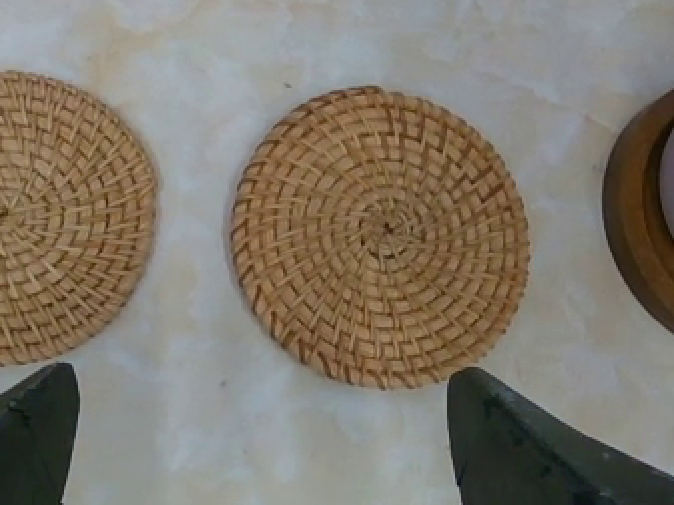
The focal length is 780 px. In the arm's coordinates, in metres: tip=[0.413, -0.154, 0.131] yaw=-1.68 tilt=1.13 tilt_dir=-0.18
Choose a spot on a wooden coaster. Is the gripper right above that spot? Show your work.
Wooden coaster: pixel (377, 238)
Where the gripper would land: (217, 430)
Offset right in the image ≈ 0.054 m
Offset up in the image ≈ 0.066 m
Image right, in the arm's axes = (cos(yaw), sin(yaw)) = (cos(-1.68), sin(-1.68)) = (-0.109, -0.994)
Image up, in the arm's axes = (-sin(yaw), cos(yaw)) = (0.994, -0.109)
Move = offset right · image right + offset up · image up = 0.054 · (-0.109, -0.994) + 0.066 · (0.994, -0.109) = (0.060, -0.061) m
New position = tip + move = (0.413, -0.154) + (0.060, -0.061) = (0.473, -0.215) m
Distance to move = √(0.060² + (-0.061)²) = 0.086 m
Lined up (within 0.02 m)? 0.086 ≥ 0.02, so no
